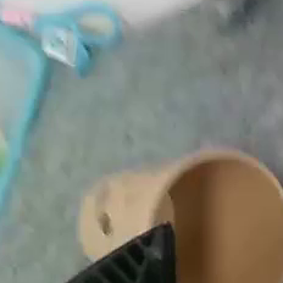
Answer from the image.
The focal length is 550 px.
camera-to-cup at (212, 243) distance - 243 mm
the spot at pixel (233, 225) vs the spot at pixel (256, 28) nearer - the spot at pixel (233, 225)
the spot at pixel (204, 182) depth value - 242 mm
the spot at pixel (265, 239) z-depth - 232 mm
